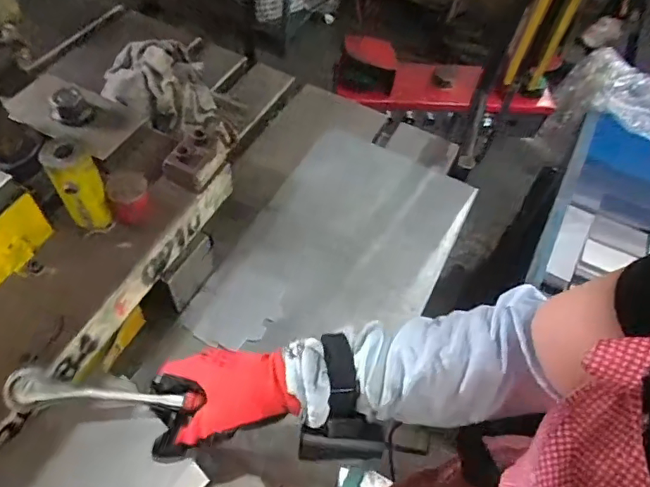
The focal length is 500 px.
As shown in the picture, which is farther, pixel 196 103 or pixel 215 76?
pixel 215 76

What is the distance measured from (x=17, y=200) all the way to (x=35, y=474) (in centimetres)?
23.6

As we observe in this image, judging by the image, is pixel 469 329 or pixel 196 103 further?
pixel 196 103

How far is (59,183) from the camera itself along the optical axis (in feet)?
1.518

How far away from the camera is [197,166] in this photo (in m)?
0.542

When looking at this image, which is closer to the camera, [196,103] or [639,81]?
[196,103]

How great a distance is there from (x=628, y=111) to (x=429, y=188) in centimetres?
106.8

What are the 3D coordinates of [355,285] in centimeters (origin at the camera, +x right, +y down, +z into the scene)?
(4.2, 5.7, 67.5)

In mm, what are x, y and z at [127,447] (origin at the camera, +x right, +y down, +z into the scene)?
(-166, 172, 421)

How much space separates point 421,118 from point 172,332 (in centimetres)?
94.9

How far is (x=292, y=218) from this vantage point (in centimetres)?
72.8

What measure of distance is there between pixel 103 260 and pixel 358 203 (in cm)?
37.2

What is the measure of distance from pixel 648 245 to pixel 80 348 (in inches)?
64.04

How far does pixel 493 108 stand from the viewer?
4.128ft

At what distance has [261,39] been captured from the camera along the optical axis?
2485mm

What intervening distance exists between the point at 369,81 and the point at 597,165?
0.800 m

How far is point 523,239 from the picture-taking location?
2018mm

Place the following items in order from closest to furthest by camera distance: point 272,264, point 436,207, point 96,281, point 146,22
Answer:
point 96,281 → point 272,264 → point 436,207 → point 146,22

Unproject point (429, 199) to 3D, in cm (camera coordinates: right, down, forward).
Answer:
(15.9, -6.7, 75.8)

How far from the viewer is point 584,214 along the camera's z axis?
154.6 centimetres

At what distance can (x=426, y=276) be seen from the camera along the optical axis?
26.93 inches

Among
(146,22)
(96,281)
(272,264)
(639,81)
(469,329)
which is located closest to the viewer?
(469,329)

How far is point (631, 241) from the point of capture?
1551mm
